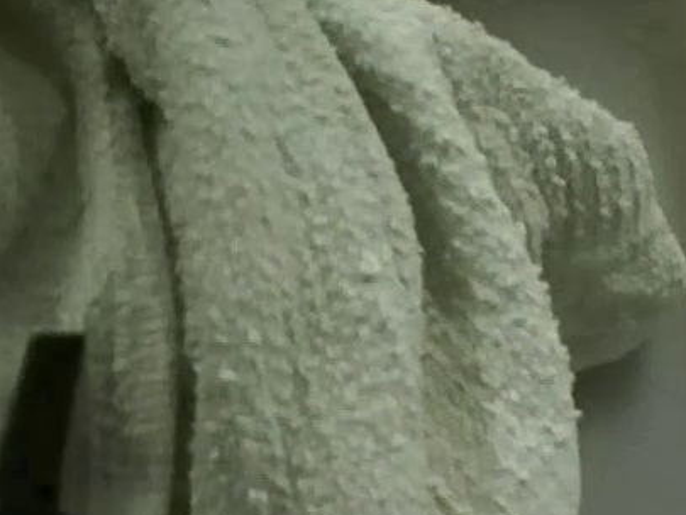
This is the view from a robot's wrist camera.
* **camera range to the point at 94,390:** 18.1 cm
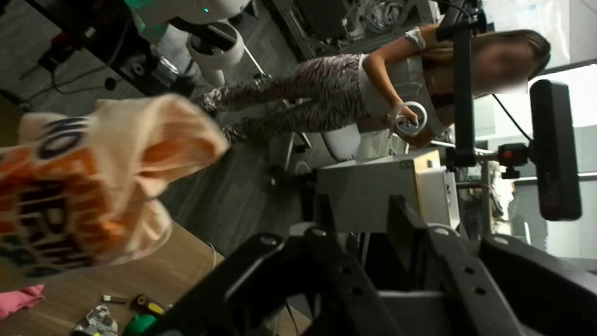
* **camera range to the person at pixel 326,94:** 147.8 cm
